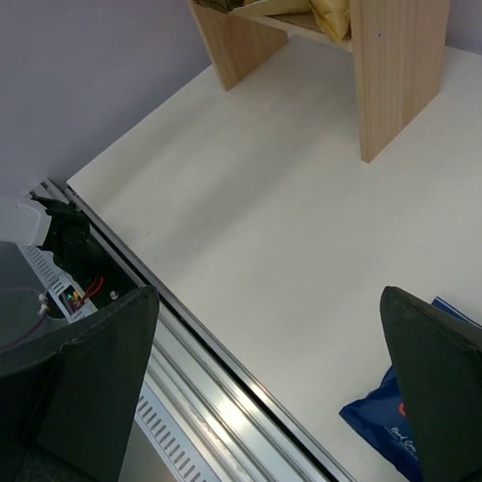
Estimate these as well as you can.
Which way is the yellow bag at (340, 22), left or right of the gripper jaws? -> right
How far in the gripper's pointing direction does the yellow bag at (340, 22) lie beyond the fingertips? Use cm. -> 42.8
